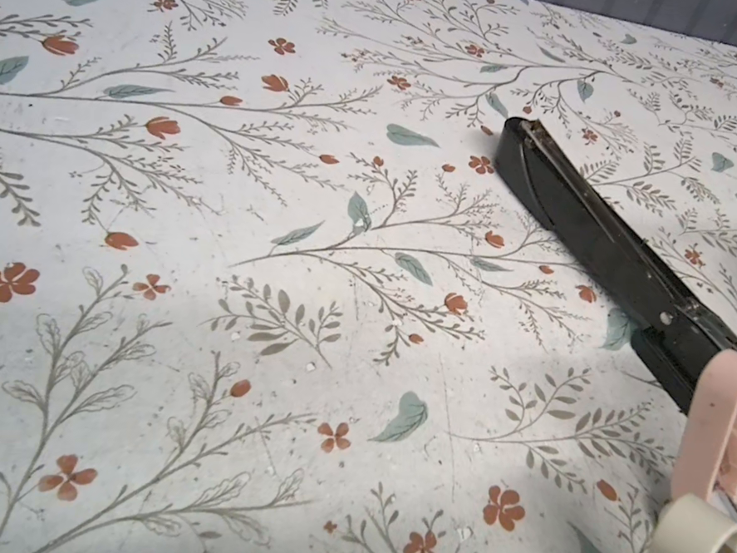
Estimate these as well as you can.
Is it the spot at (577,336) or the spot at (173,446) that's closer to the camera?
the spot at (173,446)

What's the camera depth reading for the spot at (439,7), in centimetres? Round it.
46 centimetres

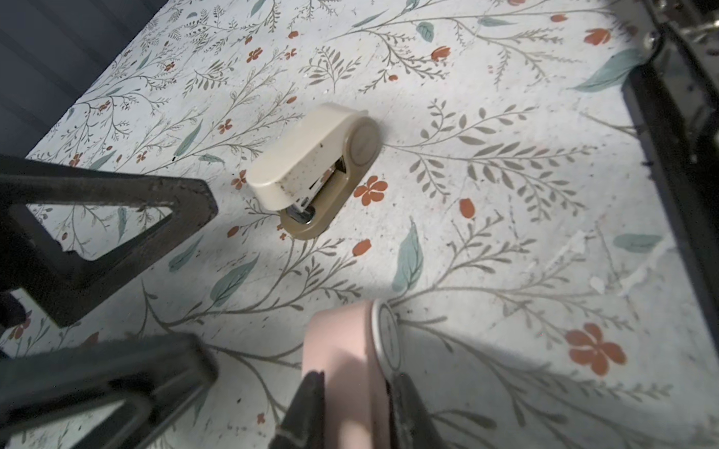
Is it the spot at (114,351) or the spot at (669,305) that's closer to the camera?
the spot at (114,351)

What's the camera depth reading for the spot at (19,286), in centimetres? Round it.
13 centimetres

